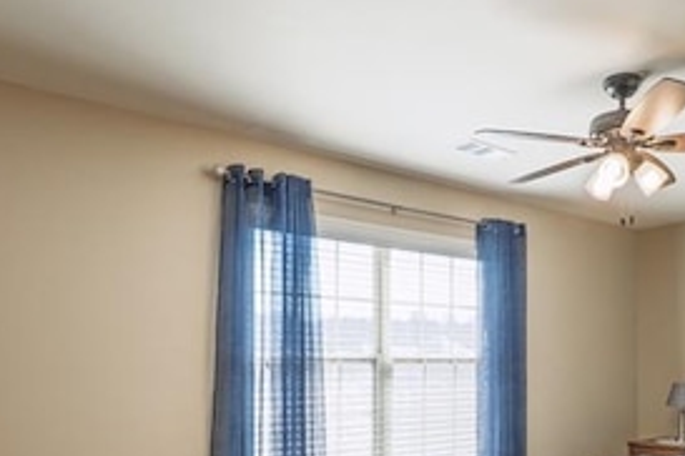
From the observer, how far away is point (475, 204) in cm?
523

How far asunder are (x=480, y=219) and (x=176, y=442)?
249cm

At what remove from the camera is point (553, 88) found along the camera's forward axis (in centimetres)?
331

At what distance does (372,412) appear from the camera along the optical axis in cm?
458

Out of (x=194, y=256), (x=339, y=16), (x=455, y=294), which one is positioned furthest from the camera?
(x=455, y=294)

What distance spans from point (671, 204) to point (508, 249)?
1.25 meters

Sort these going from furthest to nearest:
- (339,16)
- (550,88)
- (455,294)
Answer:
(455,294) → (550,88) → (339,16)

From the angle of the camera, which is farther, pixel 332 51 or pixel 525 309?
pixel 525 309

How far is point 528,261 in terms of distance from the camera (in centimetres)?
544

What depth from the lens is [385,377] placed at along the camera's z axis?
4.65 metres

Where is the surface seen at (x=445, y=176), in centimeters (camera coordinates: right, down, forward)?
(67, -32, 488)

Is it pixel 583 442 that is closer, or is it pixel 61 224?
pixel 61 224

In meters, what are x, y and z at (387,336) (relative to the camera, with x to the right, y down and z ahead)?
(0.29, 0.68, 4.68)

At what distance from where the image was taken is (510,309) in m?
5.14

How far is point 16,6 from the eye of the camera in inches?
114

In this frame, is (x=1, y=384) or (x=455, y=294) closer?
(x=1, y=384)

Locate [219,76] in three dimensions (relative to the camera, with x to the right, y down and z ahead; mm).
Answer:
(-481, -612, 3416)

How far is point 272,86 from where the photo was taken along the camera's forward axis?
350 cm

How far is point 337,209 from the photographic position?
4.56 m

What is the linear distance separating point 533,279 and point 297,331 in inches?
83.1

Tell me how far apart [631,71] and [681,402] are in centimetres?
322

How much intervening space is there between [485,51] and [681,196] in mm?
2740

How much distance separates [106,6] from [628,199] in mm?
3696
